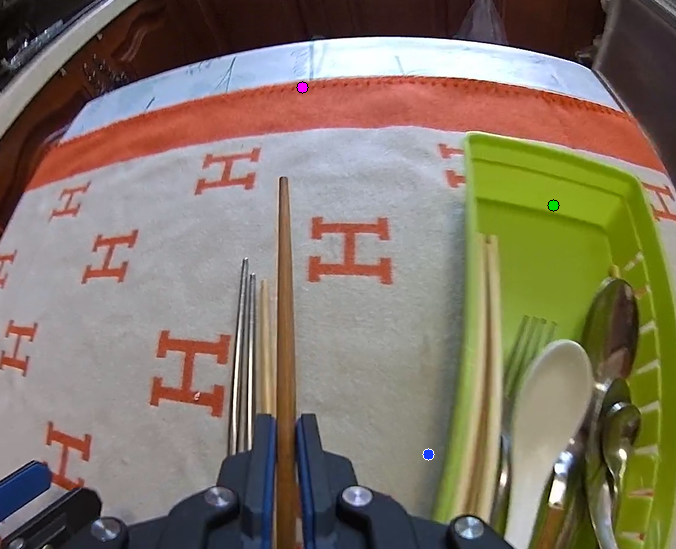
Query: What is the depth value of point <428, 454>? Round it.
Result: 6 inches
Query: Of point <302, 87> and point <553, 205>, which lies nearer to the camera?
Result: Point <553, 205>
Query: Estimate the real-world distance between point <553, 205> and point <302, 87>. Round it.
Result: 9 inches
